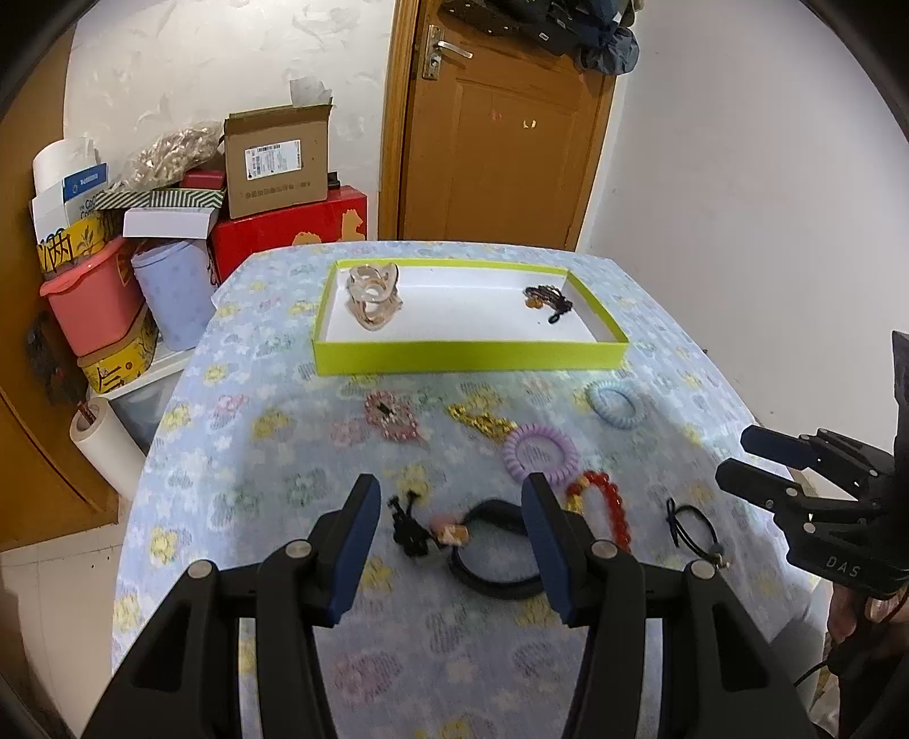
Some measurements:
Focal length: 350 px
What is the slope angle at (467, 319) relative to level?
1 deg
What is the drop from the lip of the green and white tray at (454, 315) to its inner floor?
2.9 cm
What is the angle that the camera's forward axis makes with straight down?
49 deg
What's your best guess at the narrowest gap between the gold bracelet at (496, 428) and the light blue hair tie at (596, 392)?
7.5 cm
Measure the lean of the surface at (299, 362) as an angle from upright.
90 deg
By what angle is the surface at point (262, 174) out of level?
89 deg
